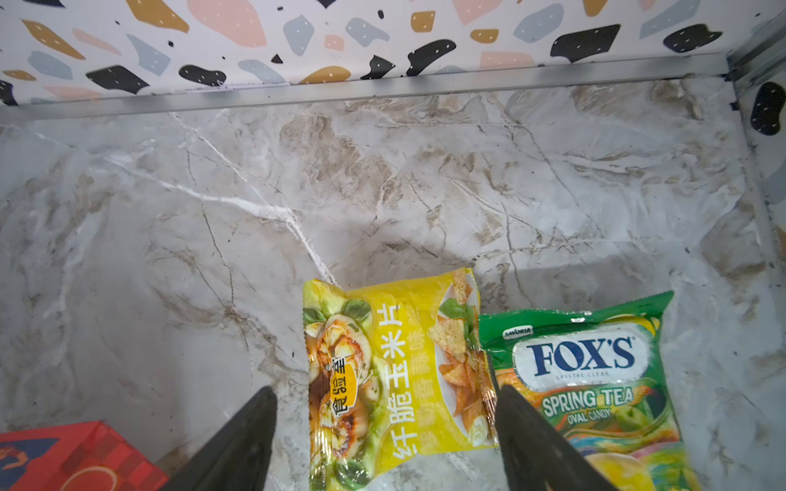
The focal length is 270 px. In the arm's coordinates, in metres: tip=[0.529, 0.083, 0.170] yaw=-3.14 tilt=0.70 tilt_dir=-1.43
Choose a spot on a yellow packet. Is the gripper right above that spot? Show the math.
Yellow packet: pixel (402, 397)
Going straight down, the gripper lands at: (400, 356)
Error right in the picture: about 0.001 m
Error up in the picture: about -0.024 m
Picture right, in the arm's axes = (cos(yaw), sin(yaw)) = (cos(-3.14), sin(-3.14)) = (-1.000, -0.002)
Picture up, in the arm's axes = (-sin(yaw), cos(yaw)) = (0.002, -1.000)
Move = error right * picture right + error up * picture up = 0.001 * (-1.000, -0.002) + (-0.024) * (0.002, -1.000) = (-0.001, 0.024) m
Goal = tip + move = (0.529, 0.083) + (-0.001, 0.024) = (0.528, 0.107) m
Distance to move = sqrt((-0.001)^2 + 0.024^2) = 0.024 m
Lined up (within 0.02 m)? 0.024 >= 0.02, so no
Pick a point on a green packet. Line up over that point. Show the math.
Green packet: pixel (579, 362)
Going straight down, the gripper lands at: (400, 356)
Error right in the picture: about 0.128 m
Error up in the picture: about -0.006 m
Picture right, in the arm's axes = (cos(yaw), sin(yaw)) = (cos(-3.14), sin(-3.14)) = (-1.000, -0.002)
Picture up, in the arm's axes = (-sin(yaw), cos(yaw)) = (0.002, -1.000)
Move = error right * picture right + error up * picture up = 0.128 * (-1.000, -0.002) + (-0.006) * (0.002, -1.000) = (-0.128, 0.006) m
Goal = tip + move = (0.529, 0.083) + (-0.128, 0.006) = (0.401, 0.089) m
Distance to move = sqrt((-0.128)^2 + 0.006^2) = 0.128 m
Lined up to begin with (within 0.02 m)? 0.128 >= 0.02, so no
